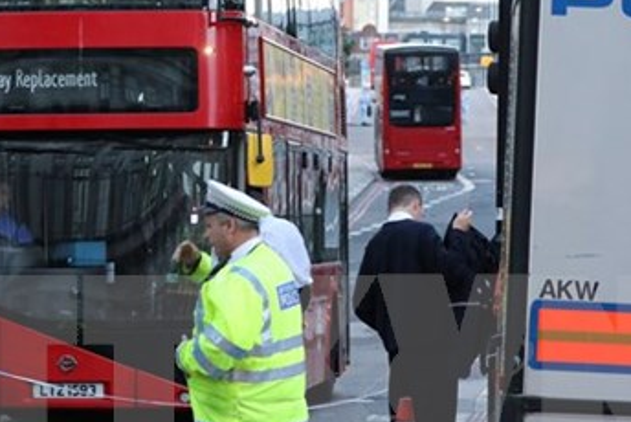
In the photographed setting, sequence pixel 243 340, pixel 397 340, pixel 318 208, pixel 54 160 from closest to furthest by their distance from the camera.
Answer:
pixel 243 340 → pixel 397 340 → pixel 54 160 → pixel 318 208

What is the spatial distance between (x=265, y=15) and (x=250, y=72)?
1514 mm

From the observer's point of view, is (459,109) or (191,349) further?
(459,109)

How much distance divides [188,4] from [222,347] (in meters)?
8.68

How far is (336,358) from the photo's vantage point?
1018 inches

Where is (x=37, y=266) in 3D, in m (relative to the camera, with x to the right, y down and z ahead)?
(-2.00, 0.40, 19.16)

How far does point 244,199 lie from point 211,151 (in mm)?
8265

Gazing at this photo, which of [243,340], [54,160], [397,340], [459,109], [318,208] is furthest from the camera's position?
[459,109]

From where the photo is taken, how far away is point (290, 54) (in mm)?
22315

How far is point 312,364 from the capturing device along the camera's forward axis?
23.0 m

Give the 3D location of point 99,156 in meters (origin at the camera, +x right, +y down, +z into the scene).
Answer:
(-1.55, -0.39, 19.19)

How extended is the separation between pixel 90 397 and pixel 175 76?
2.40 m

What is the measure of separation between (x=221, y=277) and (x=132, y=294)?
8527 millimetres

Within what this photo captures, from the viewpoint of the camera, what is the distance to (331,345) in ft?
82.0

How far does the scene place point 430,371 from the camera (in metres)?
14.5

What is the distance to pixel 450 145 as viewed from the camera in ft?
251

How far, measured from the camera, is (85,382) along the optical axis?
757 inches

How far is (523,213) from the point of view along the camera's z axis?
1173 cm

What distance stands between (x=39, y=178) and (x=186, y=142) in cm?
109

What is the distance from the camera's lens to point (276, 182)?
829 inches

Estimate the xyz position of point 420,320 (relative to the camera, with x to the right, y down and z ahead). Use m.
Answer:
(0.57, 0.59, 14.33)

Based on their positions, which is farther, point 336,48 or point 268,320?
point 336,48

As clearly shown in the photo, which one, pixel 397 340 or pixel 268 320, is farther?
pixel 397 340
